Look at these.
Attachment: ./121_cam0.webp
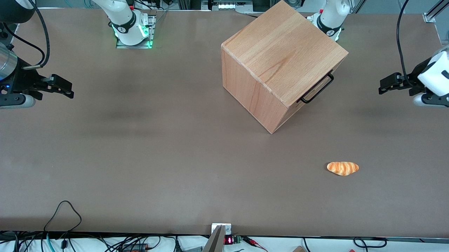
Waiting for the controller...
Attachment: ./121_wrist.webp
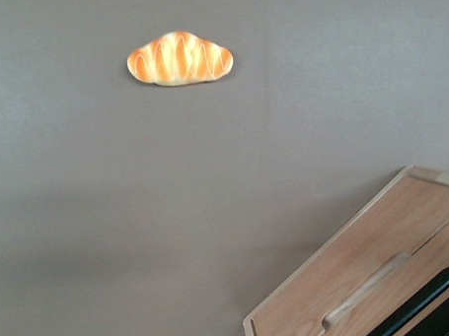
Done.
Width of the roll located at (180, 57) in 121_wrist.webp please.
6.4 cm

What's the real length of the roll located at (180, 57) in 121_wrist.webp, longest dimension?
13.3 cm

